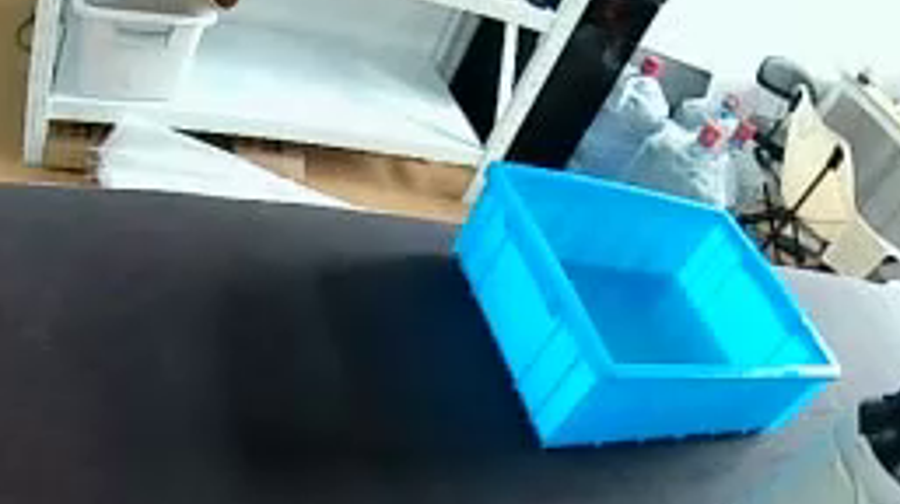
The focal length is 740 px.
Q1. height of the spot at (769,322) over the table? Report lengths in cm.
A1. 5.2 cm.

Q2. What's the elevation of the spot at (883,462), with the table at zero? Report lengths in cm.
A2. 12.8 cm.

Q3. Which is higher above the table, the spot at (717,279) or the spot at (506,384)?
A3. The spot at (717,279).

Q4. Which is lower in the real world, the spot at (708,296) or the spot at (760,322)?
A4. The spot at (708,296).

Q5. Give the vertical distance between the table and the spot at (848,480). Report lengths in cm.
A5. 10.9 cm.

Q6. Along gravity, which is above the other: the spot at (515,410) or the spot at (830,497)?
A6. The spot at (830,497).

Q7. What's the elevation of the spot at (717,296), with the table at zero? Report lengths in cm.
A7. 3.0 cm.

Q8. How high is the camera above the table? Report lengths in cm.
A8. 27.8 cm.

